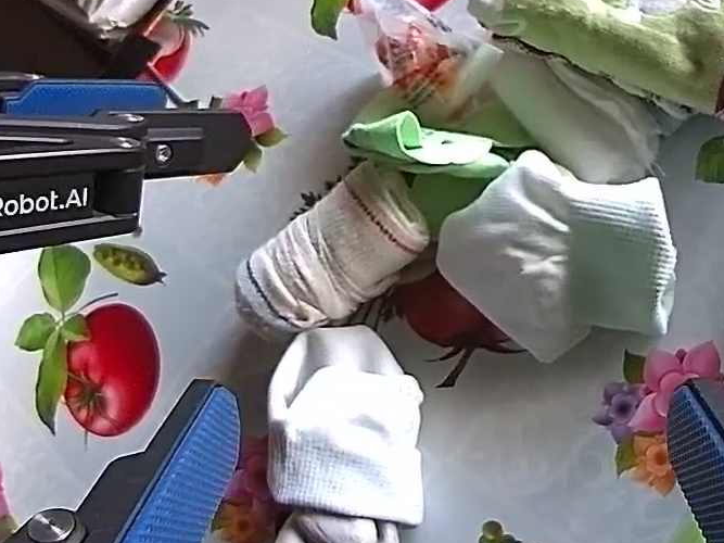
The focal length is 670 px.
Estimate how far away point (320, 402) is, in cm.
22.0
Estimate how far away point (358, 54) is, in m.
0.33
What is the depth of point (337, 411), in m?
0.22
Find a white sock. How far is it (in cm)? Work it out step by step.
Pixel: (348, 248)
Endpoints: (252, 327), (410, 195)
Size in pixels = sqrt((410 - 252)^2 + (327 - 195)^2) = 206 px
Physical size ≈ 7.9 cm
Distance = focal length * physical size / size in pixels = 670 * 7.9 / 206 = 25.7 cm
